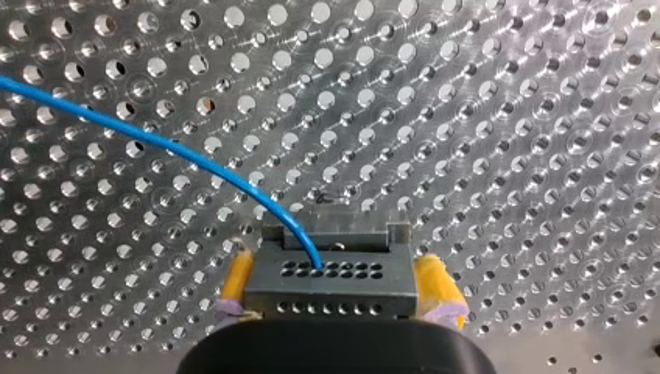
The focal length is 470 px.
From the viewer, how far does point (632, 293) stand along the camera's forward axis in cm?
29.3

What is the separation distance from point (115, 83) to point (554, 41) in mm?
214

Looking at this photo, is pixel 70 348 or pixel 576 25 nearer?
pixel 576 25

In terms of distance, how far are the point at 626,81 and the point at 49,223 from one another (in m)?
0.32

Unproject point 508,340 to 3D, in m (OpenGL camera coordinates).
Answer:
(0.115, -0.092, -0.308)

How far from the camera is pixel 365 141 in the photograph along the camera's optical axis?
0.810 ft

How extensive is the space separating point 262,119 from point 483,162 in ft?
0.40

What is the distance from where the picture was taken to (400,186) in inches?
10.19

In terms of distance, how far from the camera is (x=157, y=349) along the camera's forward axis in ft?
0.99

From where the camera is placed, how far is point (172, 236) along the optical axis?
26.8cm

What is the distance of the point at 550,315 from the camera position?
300 millimetres

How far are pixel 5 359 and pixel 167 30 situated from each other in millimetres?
240

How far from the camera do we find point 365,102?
0.24 meters

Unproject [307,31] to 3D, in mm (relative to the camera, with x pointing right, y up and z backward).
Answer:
(-12, 80, -222)

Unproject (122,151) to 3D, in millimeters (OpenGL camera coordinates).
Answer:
(-110, 25, -246)

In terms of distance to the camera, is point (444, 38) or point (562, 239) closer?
point (444, 38)

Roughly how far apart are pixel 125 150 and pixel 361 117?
12.4 centimetres

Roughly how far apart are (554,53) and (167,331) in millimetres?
271

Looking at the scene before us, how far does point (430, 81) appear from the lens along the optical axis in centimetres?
23.4

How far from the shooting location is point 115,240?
0.27 m
